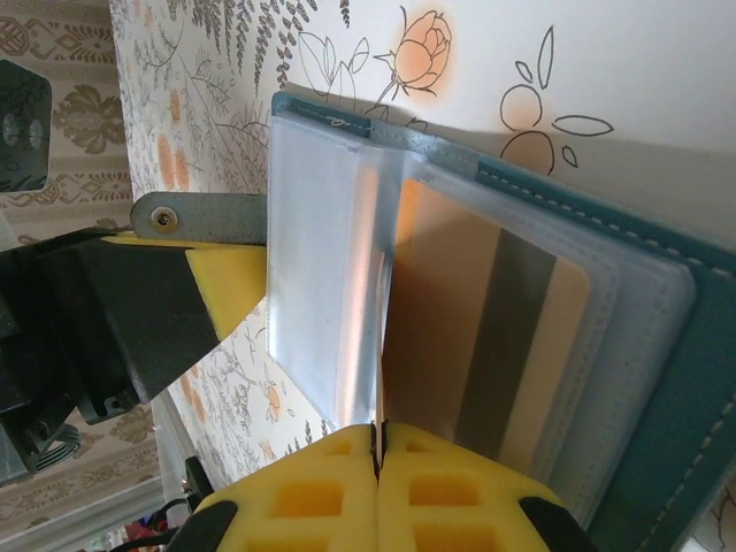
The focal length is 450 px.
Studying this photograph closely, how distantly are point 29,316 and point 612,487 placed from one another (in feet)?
0.534

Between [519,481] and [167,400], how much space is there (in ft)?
1.741

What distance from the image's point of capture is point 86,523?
2.053ft

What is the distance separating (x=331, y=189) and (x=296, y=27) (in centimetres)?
6.5

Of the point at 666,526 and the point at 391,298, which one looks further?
the point at 391,298

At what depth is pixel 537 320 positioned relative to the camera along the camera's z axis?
0.280 ft

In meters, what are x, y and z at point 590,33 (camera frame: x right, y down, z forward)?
(0.037, -0.041, 0.075)

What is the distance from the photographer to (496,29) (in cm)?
8.9

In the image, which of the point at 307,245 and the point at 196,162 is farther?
the point at 196,162

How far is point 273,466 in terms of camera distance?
7.3 centimetres

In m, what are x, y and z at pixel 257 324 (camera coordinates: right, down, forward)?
(-0.059, 0.025, 0.230)

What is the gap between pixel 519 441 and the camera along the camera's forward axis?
0.304ft

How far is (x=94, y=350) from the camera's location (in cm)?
15.5

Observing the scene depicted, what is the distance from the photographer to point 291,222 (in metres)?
0.145

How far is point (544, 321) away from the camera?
0.084 meters

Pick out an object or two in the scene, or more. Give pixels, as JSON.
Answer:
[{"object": "clear sleeve", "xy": [322, 265]}]

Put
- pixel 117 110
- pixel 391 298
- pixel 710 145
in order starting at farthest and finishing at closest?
pixel 117 110 > pixel 391 298 > pixel 710 145
